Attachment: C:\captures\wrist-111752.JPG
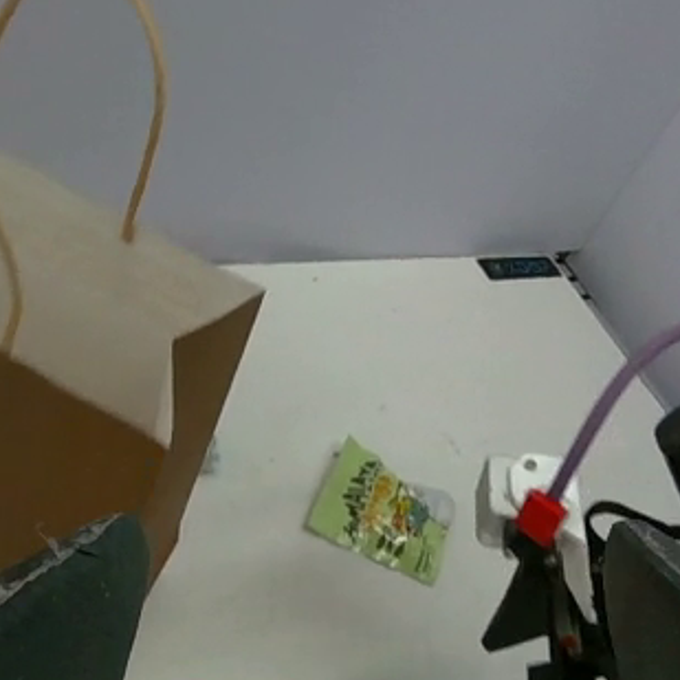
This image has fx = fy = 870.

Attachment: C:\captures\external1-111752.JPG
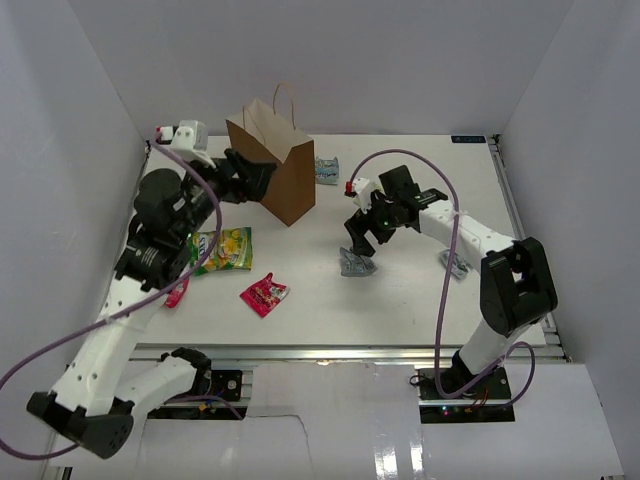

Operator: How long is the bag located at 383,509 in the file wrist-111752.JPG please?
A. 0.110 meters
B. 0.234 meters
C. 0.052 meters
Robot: A.
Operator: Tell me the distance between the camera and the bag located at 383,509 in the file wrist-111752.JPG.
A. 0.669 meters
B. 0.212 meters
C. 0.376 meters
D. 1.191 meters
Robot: A.
